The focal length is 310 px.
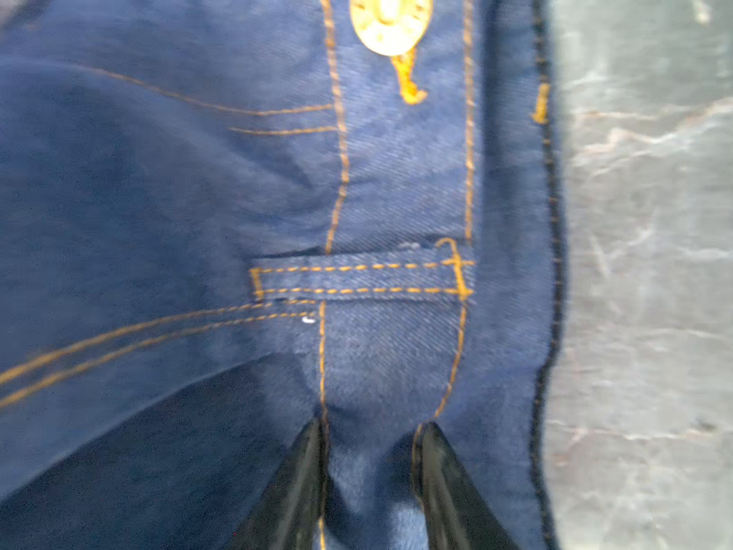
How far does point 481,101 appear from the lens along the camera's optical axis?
81 millimetres

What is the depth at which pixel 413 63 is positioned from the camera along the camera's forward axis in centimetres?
8.1

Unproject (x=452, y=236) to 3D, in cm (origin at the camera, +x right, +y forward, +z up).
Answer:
(2.4, 8.3, 1.0)

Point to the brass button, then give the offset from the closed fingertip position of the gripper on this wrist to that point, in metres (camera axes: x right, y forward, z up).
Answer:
(388, 23), offset (0.007, -0.013, 0.112)

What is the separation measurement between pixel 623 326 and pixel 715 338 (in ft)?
0.062

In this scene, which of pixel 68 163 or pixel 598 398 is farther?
pixel 598 398

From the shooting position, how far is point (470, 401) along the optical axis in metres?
0.087

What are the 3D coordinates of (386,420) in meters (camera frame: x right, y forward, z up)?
(0.006, 0.088, -0.038)

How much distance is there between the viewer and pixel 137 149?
2.80 inches

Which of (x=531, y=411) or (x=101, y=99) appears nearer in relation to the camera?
(x=101, y=99)

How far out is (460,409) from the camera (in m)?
0.087

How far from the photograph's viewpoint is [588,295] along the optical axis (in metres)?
0.083

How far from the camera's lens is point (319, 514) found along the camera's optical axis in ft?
0.315

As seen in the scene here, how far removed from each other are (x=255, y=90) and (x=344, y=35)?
2.9cm

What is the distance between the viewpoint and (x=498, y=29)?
8.0cm

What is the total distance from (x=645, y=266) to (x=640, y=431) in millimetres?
41
